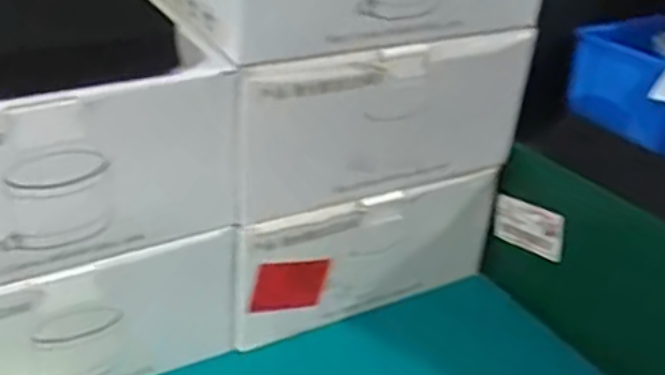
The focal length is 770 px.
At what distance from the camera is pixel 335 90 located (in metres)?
0.579

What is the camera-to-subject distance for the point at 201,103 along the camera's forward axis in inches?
20.97

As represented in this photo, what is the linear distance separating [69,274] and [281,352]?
0.217m

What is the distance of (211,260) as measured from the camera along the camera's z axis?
0.599 m

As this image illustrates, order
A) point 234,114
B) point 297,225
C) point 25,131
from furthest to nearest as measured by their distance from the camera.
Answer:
point 297,225
point 234,114
point 25,131

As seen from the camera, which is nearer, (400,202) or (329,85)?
(329,85)

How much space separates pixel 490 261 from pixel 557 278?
3.27 inches

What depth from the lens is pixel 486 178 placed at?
0.715 metres

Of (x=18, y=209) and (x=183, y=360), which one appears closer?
(x=18, y=209)

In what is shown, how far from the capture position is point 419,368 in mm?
671

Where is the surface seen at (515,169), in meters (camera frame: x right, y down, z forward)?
(0.168, -0.016, 0.730)

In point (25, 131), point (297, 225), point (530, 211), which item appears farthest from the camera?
point (530, 211)

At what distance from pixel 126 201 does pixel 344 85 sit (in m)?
0.182

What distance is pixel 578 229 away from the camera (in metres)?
0.679

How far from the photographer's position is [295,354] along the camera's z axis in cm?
67.4

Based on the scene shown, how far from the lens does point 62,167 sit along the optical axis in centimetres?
49.5

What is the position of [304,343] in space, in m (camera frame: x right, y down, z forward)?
(-0.025, 0.137, 0.672)

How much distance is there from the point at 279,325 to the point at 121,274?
16.9 cm

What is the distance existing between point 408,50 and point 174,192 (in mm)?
208

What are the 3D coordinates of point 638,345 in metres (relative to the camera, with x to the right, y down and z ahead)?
(0.247, 0.129, 0.642)

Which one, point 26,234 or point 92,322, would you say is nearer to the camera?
point 26,234

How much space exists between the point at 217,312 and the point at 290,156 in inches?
5.72

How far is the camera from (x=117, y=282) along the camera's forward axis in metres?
0.555
